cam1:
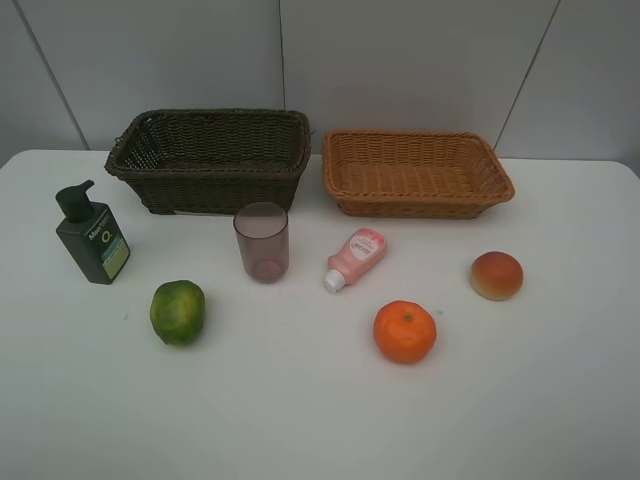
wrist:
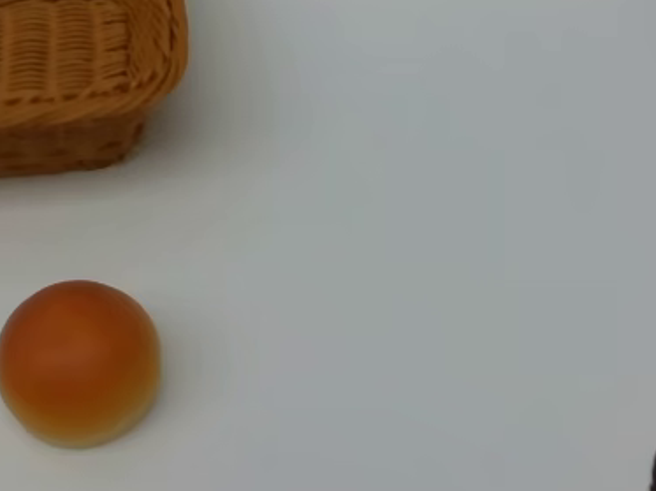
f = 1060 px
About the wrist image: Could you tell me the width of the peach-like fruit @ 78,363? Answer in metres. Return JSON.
{"estimate_m": 0.066}
